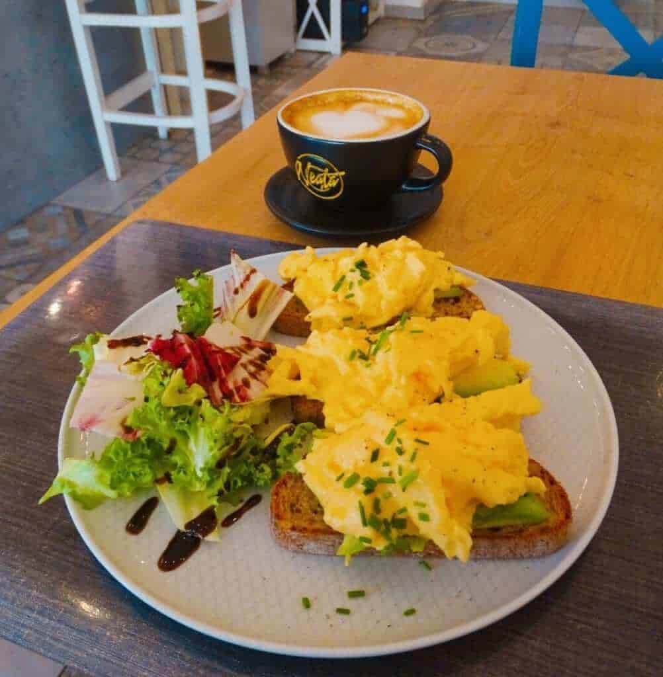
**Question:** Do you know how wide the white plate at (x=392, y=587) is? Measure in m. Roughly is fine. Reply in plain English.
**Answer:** Width-wise, the white plate at (x=392, y=587) comes in at 0.24 metres.

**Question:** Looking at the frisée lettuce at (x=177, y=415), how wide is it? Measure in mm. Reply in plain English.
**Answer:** From the image, the width of the frisée lettuce at (x=177, y=415) is estimated at 136 millimetres.

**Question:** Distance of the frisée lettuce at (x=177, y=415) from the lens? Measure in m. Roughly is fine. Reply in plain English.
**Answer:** Measured from the camera, the frisée lettuce at (x=177, y=415) is 0.52 metres away.

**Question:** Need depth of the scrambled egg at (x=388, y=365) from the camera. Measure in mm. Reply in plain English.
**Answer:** The distance from the camera to the scrambled egg at (x=388, y=365) is 526 millimetres.

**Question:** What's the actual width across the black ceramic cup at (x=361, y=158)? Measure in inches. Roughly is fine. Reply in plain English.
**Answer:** The real width of the black ceramic cup at (x=361, y=158) is roughly 5 inches.

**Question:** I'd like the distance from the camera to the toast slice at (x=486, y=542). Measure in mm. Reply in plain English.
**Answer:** From where the picture was taken, the toast slice at (x=486, y=542) is about 480 millimetres away.

